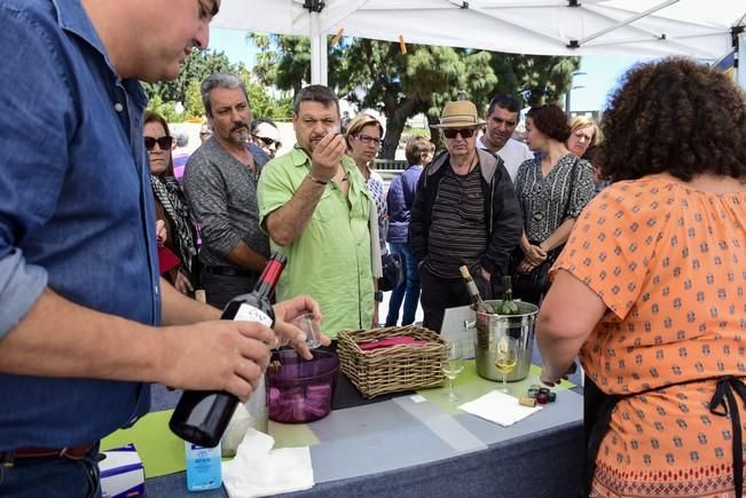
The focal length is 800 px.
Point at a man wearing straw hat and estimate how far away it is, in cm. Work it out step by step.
Position in the image: (462, 218)
Edges: (439, 330), (471, 103)
Apparent size = sqrt((471 - 439)^2 + (330 - 103)^2) = 229 px
Real size: about 97.0 cm
Depth = focal length * real size / apparent size = 800 * 97.0 / 229 = 338.9 cm
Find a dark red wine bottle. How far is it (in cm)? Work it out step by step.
Position in the image: (219, 403)
Edges: (191, 442), (279, 254)
Apparent size = sqrt((279 - 191)^2 + (442 - 254)^2) = 208 px
Real size: about 33.8 cm
Depth = focal length * real size / apparent size = 800 * 33.8 / 208 = 130.0 cm
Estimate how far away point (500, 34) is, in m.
4.650
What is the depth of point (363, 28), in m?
4.182
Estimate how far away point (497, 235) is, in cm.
334.4
